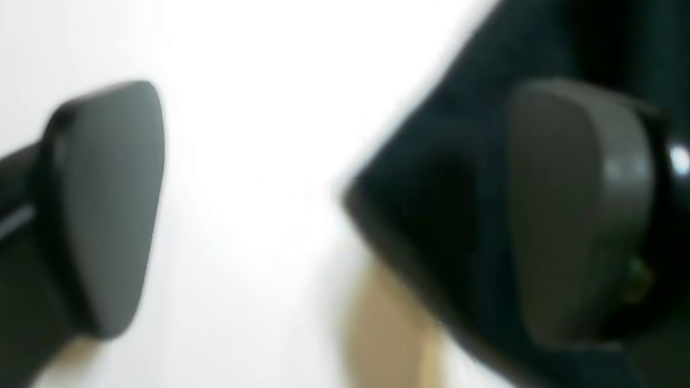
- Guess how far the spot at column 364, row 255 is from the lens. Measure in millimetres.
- 142 mm
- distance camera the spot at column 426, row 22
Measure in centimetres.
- 15.6 cm
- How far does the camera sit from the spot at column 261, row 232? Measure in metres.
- 0.137 m
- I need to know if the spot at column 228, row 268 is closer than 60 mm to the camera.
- no
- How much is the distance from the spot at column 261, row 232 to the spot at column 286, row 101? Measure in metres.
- 0.031 m
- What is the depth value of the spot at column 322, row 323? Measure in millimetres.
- 137 mm
